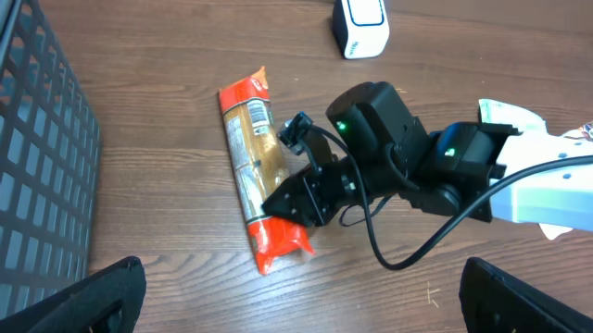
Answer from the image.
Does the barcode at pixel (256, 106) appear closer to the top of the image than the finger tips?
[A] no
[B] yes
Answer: [B] yes
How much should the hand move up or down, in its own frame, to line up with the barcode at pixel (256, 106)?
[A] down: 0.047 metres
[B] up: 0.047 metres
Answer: [A] down: 0.047 metres
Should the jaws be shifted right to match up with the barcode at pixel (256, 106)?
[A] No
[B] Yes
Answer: [A] No
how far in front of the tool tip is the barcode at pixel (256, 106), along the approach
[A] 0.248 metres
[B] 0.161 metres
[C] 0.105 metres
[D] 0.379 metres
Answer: [D] 0.379 metres
